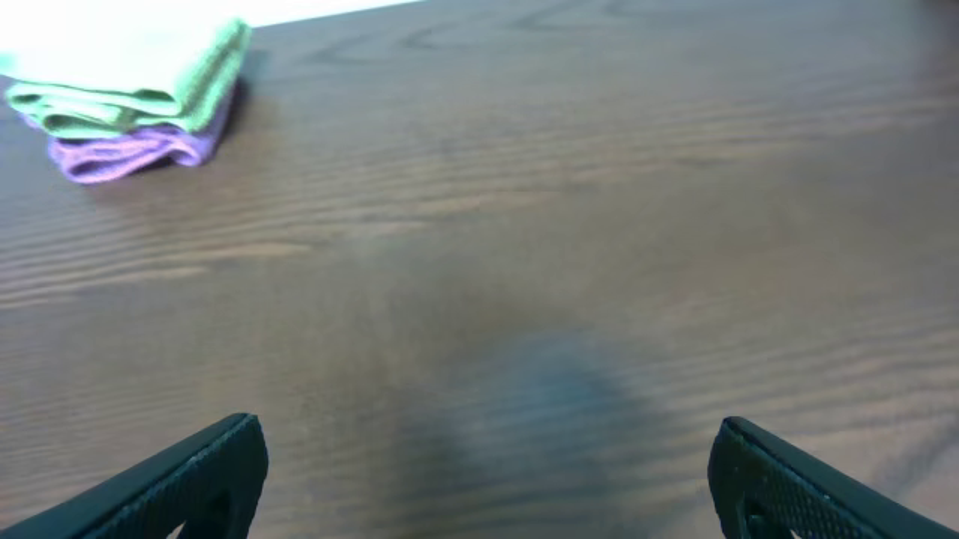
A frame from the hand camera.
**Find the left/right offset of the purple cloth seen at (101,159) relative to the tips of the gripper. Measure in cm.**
About 27.2 cm left, I think.

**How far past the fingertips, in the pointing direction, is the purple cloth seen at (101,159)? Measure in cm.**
About 27.0 cm along the axis.

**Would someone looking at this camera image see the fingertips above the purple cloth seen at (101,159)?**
No.

